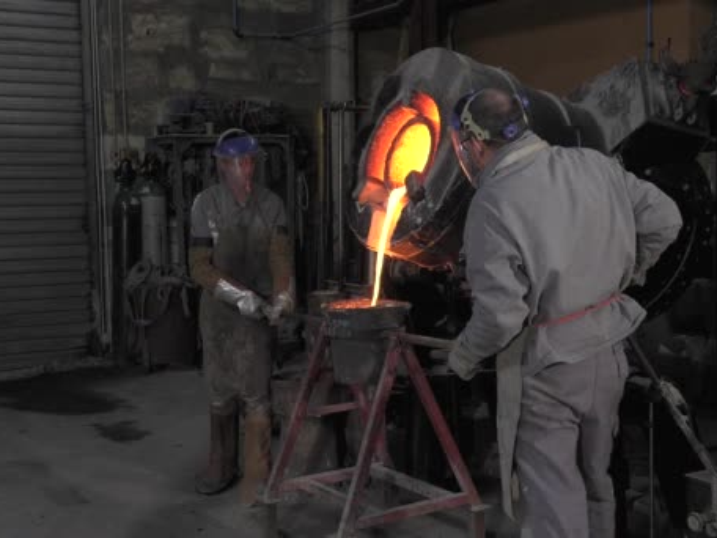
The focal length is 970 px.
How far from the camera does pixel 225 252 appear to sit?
492 cm

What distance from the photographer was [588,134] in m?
4.61

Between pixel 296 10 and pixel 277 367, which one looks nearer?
pixel 277 367

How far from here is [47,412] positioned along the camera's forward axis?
270 inches

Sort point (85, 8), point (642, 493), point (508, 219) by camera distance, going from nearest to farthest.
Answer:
point (508, 219) → point (642, 493) → point (85, 8)

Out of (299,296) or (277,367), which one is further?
(299,296)

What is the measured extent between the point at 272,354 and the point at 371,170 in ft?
3.85

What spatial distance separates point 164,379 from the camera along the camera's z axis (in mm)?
7859

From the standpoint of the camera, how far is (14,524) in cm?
452

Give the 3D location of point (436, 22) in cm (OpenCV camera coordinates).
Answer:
(70, -222, 876)

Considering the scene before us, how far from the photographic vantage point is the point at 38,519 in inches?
180

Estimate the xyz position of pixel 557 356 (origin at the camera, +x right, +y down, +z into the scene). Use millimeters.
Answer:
(631, 277, 3080)

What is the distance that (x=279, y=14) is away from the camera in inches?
369

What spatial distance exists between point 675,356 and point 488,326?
3974mm

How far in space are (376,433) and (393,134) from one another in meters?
1.37

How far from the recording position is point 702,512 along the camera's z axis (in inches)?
140

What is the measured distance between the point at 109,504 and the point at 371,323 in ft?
5.98

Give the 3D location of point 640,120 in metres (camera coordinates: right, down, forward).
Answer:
(1.34, -0.70, 4.60)

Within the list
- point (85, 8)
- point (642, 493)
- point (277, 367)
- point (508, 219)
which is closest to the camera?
point (508, 219)

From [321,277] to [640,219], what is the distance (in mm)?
5345

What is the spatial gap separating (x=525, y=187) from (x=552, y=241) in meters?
0.19

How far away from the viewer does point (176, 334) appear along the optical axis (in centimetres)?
803

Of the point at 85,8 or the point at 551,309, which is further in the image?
the point at 85,8
